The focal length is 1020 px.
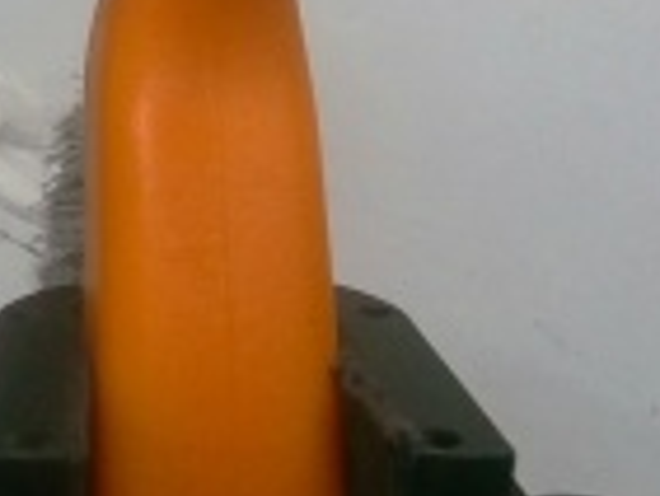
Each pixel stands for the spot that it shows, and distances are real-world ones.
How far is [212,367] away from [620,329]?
181 mm

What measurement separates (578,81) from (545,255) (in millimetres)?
77

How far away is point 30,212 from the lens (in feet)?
0.960

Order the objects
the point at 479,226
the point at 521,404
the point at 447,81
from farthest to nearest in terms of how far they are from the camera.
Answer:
the point at 447,81 → the point at 479,226 → the point at 521,404

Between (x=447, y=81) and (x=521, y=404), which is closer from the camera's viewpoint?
(x=521, y=404)

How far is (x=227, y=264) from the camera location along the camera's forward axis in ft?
0.294

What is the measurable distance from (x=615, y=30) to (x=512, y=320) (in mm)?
133

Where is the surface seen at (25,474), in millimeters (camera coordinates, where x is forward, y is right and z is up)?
(72, -22, -17)

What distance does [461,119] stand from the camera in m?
0.316

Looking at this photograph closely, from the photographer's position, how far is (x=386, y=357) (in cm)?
9.3

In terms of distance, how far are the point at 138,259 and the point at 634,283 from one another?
0.636 ft

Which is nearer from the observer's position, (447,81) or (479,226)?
(479,226)

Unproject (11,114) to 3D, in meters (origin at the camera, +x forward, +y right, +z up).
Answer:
(0.333, -0.107, 0.045)

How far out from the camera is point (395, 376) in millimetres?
88

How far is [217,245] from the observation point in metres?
0.090

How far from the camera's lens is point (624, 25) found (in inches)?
13.71

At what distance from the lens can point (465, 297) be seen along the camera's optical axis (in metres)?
0.260

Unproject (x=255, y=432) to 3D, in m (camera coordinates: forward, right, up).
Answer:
(0.085, -0.006, -0.015)

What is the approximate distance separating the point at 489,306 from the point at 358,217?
0.151 feet

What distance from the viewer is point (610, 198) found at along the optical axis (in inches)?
11.24

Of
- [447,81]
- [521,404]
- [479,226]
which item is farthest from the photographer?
[447,81]

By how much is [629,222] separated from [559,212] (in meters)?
0.017
